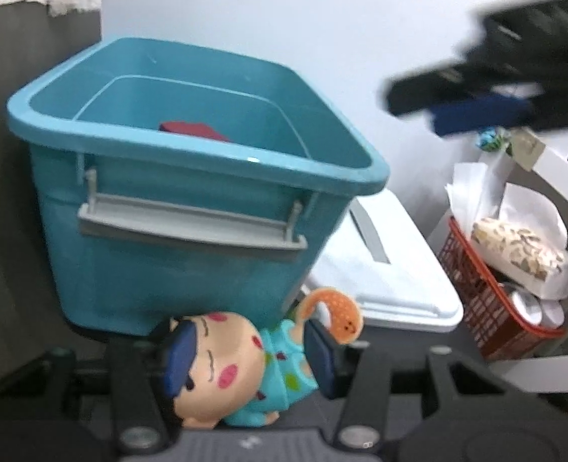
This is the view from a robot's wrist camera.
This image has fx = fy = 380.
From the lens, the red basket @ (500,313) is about 0.37 m away.
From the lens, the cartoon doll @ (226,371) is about 0.18 m away.
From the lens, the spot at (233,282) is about 0.21 m away.
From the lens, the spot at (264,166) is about 0.15 m away.
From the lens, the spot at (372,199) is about 0.50 m away.
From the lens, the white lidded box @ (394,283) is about 0.35 m away.
